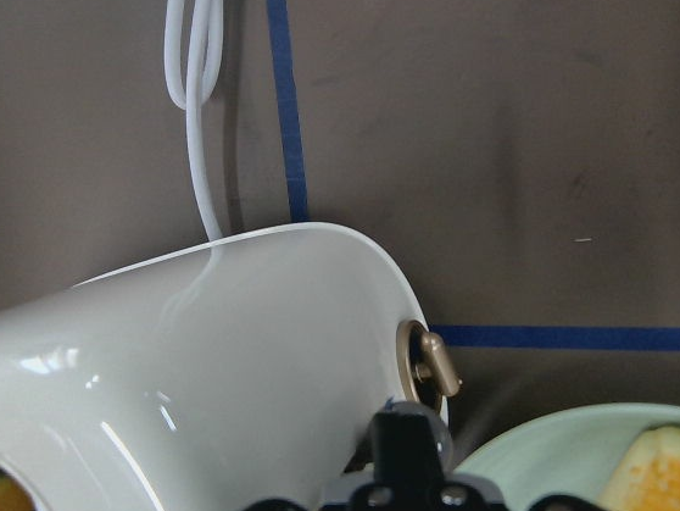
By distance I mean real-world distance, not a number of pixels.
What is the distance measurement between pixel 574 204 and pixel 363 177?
91 millimetres

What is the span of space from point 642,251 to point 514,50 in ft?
0.311

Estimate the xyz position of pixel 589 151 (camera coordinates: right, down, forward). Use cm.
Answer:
(9.9, -4.1, 22.1)

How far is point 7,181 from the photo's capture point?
33.6 centimetres

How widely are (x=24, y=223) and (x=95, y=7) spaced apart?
13.2 centimetres

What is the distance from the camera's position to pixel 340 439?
0.525 feet

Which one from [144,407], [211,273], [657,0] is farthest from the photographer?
[657,0]

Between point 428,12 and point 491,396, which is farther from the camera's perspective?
point 491,396

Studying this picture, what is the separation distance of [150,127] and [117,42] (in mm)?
46

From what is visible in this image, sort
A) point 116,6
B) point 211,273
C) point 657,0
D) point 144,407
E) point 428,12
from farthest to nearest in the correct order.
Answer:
point 116,6 → point 428,12 → point 657,0 → point 211,273 → point 144,407

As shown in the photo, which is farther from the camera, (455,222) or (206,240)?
(206,240)

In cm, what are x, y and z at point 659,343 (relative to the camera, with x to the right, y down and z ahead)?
(12.9, 3.5, 22.5)

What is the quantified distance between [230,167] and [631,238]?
0.183 meters

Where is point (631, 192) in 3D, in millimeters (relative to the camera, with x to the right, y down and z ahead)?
(114, -25, 218)

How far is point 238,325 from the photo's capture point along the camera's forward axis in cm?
15.5

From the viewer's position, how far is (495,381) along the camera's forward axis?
0.831 ft

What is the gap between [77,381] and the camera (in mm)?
126

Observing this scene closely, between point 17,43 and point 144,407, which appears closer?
point 144,407

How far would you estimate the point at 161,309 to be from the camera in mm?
151

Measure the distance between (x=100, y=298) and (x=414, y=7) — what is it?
167 millimetres

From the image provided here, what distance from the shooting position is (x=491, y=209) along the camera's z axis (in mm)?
239

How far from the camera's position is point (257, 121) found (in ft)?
0.886

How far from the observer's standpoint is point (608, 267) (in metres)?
0.227
